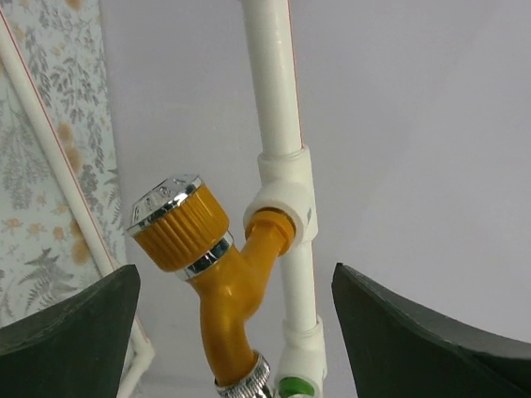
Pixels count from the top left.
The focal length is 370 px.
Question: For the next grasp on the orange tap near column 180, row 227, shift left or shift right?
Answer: left

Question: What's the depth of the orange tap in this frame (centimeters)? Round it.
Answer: 15

